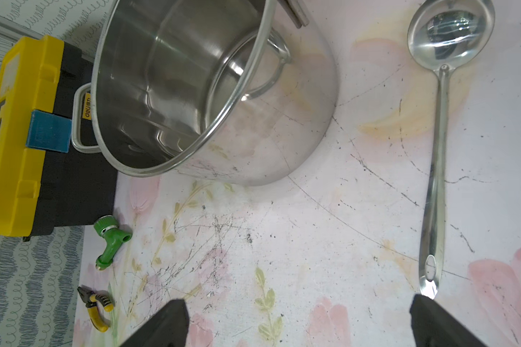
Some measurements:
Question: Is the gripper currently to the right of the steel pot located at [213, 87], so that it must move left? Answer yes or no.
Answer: Yes

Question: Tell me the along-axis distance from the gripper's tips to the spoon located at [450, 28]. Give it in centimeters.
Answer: 20.6 centimeters

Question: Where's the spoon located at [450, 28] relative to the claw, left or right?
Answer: Right

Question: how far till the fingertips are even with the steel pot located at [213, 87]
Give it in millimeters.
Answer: 388 millimeters

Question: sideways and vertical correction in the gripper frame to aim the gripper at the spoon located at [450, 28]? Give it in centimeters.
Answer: Right by 14.6 centimeters, up by 9.9 centimeters

